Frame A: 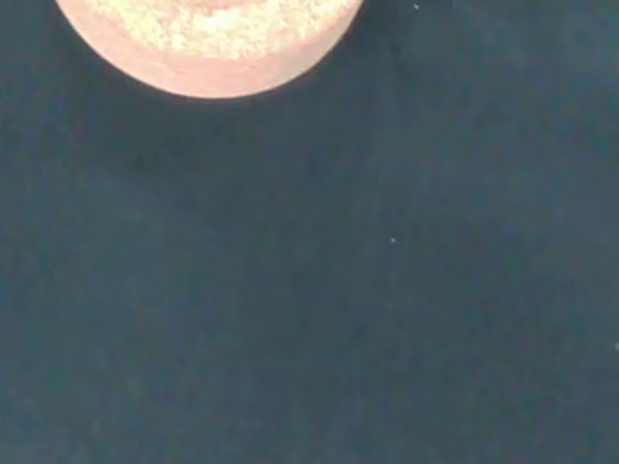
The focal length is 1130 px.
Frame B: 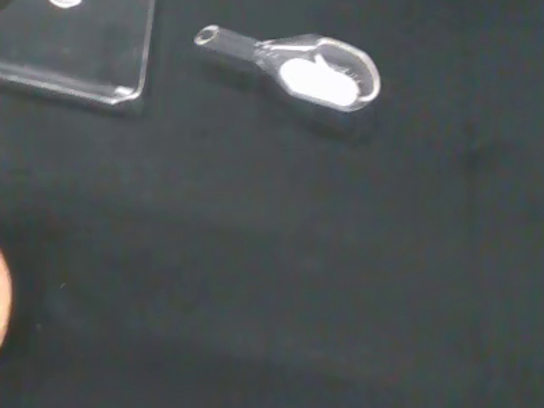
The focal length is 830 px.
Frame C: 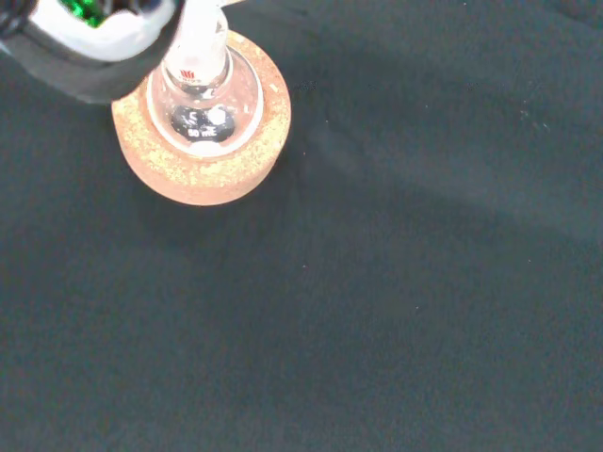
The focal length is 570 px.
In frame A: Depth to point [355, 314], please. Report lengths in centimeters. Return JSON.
{"answer_cm": 26.8}
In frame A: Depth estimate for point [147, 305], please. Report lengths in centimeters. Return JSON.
{"answer_cm": 26.1}
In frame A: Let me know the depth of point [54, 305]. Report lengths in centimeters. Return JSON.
{"answer_cm": 25.9}
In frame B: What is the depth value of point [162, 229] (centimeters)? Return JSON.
{"answer_cm": 41.5}
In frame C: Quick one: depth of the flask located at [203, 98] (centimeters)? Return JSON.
{"answer_cm": 23.9}
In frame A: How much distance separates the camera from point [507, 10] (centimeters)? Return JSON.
{"answer_cm": 28.5}
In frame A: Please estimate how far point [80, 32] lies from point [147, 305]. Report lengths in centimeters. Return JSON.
{"answer_cm": 6.5}
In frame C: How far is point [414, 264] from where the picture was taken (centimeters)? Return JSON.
{"answer_cm": 29.5}
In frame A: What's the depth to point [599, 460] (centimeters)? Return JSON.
{"answer_cm": 27.0}
